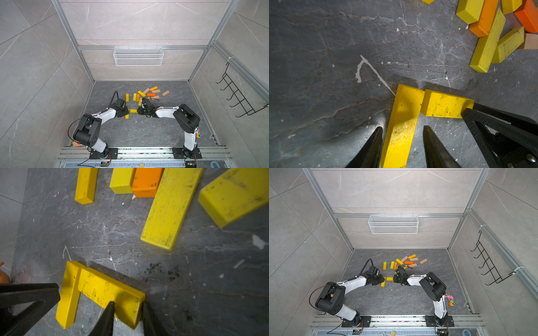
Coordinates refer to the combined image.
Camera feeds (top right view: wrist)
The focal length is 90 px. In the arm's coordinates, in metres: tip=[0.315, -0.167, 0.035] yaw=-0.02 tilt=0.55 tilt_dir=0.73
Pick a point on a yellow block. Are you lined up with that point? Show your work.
Yellow block: at (404, 111)
Where the gripper would land: (400, 129)
Gap right in the image ≈ 0.005 m
Gap up in the image ≈ 0.019 m
Image right, in the arm's axes = (cos(yaw), sin(yaw)) = (cos(-0.02), sin(-0.02)) = (1.000, -0.020)
Image up, in the arm's axes = (-sin(yaw), cos(yaw)) = (0.020, 1.000)
Move = gap right * image right + gap up * image up = 0.005 * (1.000, -0.020) + 0.019 * (0.020, 1.000) = (0.005, 0.019) m
Goal = tip + move = (0.315, -0.167) + (0.005, 0.019) = (0.320, -0.148) m
Distance to move = sqrt(0.005^2 + 0.019^2) = 0.01965 m
Lined up (within 0.02 m)? 0.01965 < 0.02, so yes
